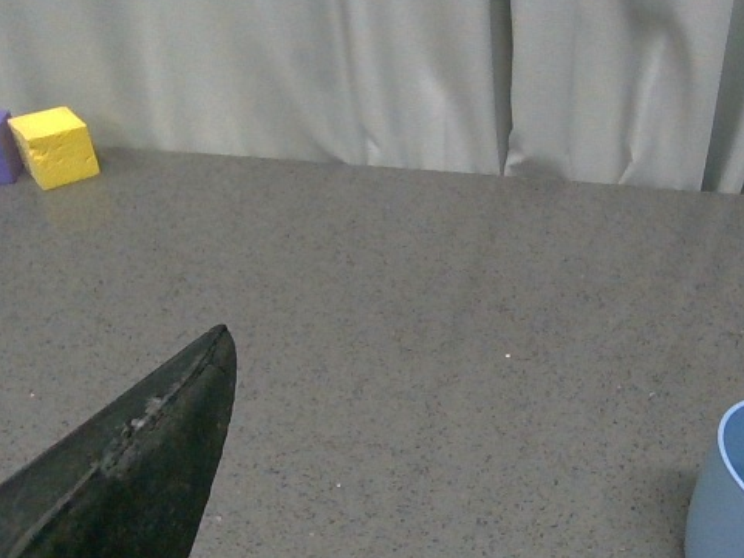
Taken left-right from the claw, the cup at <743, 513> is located 13cm to the right.
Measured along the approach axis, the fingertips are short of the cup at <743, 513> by 10cm.
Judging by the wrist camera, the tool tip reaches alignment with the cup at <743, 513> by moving down.
